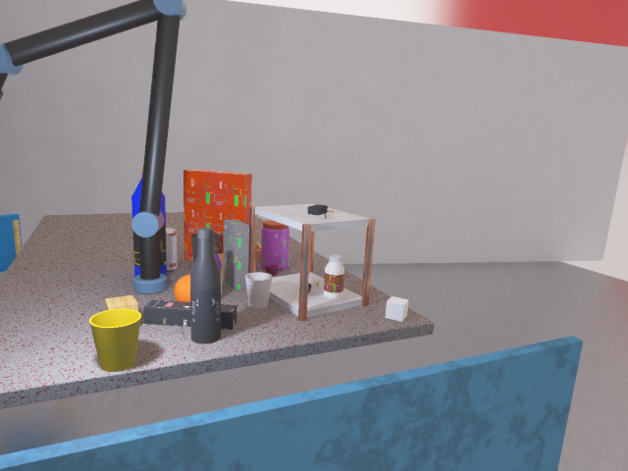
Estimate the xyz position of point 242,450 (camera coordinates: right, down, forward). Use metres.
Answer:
(-0.081, 0.244, 0.502)

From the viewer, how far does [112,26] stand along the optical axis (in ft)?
3.29

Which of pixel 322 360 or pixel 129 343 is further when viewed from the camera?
pixel 322 360

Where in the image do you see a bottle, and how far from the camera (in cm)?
[334,278], 112.0 cm

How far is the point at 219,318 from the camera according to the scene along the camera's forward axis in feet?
2.97

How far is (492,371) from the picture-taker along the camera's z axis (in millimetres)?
653

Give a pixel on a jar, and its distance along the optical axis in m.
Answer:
(275, 244), 1.373 m

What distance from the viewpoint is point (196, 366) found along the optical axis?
2.716 feet

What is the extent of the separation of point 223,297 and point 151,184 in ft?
1.10

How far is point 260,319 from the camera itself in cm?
102.5

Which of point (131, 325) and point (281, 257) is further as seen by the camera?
point (281, 257)

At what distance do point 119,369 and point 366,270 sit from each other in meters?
0.60

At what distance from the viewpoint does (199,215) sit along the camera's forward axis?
141.7 cm

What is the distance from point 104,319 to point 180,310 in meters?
0.18

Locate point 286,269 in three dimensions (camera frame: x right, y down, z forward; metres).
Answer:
(-0.090, 0.108, 1.419)

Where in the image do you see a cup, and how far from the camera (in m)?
[258,288], 1.070 m

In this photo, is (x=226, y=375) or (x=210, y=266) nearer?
(x=210, y=266)

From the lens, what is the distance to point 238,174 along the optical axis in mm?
1352

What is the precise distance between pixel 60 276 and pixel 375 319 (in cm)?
88.5

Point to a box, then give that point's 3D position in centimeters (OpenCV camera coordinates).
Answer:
[235,253], at (-20.8, 4.9, 118.3)

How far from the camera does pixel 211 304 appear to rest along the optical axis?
87.9 cm
